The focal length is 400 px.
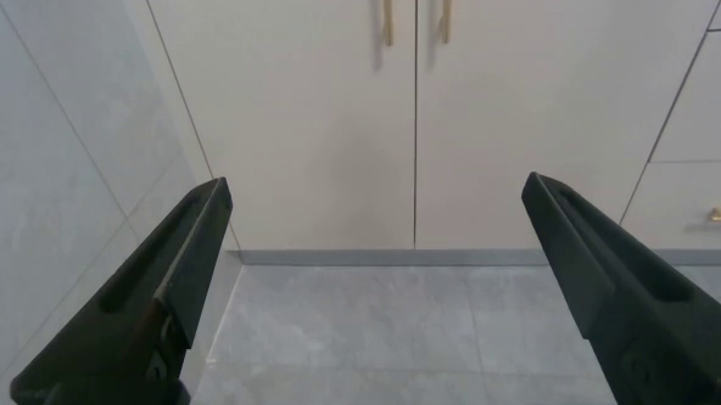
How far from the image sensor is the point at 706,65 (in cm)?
63.4

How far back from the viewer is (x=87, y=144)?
1.690ft

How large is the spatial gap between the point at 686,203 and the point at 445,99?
567 mm

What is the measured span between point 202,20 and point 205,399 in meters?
0.698

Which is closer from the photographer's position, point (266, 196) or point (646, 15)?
point (646, 15)

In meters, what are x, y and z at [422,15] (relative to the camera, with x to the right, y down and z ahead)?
(0.091, -0.281, 0.596)

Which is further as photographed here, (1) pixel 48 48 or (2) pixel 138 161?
(2) pixel 138 161

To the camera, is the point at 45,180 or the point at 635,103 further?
the point at 635,103

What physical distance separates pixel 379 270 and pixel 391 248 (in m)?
0.109

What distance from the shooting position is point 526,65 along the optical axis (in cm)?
63.7

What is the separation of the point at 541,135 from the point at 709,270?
0.616m

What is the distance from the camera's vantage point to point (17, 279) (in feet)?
1.366

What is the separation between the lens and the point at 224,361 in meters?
0.832

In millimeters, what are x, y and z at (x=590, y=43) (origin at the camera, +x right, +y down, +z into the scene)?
(350, -244, 612)

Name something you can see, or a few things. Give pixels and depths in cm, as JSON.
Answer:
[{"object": "doors", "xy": [423, 105], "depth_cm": 69.1}]

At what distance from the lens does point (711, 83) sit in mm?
653

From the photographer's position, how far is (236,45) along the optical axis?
63.2 centimetres

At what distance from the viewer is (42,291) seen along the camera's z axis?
17.56 inches
